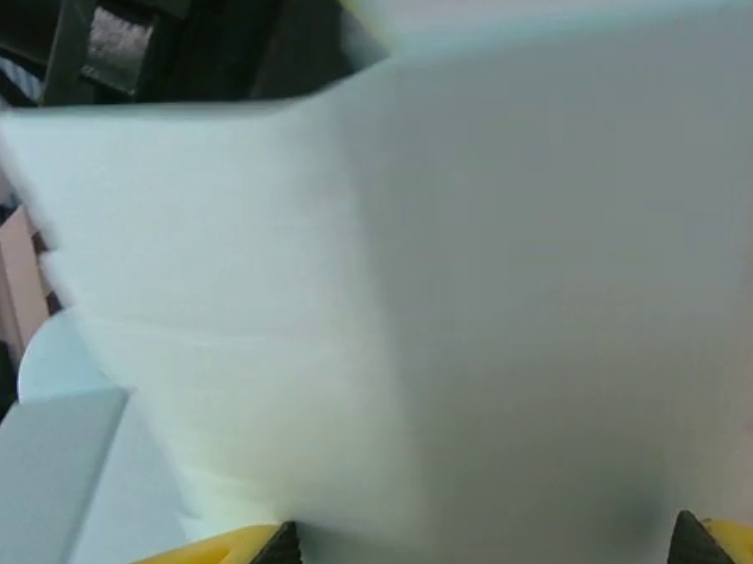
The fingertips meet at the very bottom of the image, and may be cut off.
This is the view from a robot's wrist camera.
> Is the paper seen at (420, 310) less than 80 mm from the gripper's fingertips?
yes
